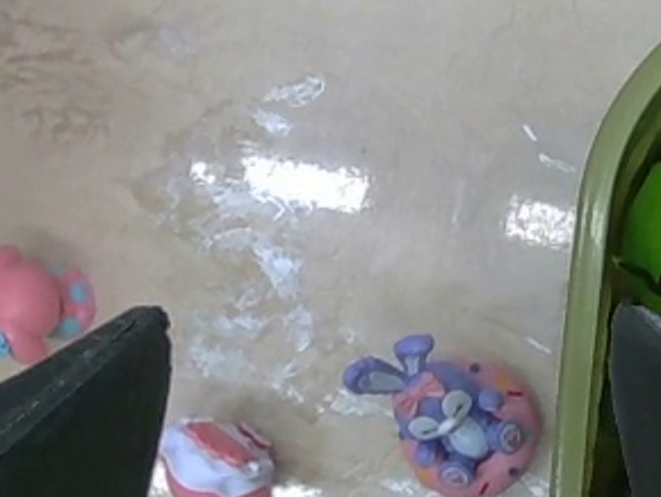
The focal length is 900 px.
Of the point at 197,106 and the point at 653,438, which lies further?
the point at 197,106

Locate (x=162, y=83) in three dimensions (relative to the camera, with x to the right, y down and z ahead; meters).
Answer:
(-0.087, -0.087, 0.473)

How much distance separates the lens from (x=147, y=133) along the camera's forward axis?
1.552 feet

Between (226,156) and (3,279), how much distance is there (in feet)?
0.397

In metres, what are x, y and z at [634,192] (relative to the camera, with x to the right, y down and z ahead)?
(0.104, -0.019, 0.299)

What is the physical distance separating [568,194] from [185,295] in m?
0.196

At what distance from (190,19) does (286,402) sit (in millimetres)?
204

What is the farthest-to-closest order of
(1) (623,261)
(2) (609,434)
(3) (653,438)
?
(2) (609,434) → (1) (623,261) → (3) (653,438)

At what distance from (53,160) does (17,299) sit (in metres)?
0.092

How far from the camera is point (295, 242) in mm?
445

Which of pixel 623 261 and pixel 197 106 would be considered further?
pixel 197 106

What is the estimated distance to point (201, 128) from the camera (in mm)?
465

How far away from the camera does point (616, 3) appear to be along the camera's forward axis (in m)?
0.411

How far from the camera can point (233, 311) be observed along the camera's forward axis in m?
0.452

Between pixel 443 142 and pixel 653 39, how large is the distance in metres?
0.109

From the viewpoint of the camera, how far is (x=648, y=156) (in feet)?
0.962

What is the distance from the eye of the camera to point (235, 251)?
17.87 inches

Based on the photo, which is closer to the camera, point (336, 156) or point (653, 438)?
point (653, 438)

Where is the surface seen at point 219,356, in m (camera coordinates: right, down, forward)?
(-0.054, 0.053, 0.452)

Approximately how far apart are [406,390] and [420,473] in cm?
5.5

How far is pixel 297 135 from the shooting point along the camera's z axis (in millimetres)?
450

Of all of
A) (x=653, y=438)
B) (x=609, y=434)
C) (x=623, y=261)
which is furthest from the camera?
(x=609, y=434)

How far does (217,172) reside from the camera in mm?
460
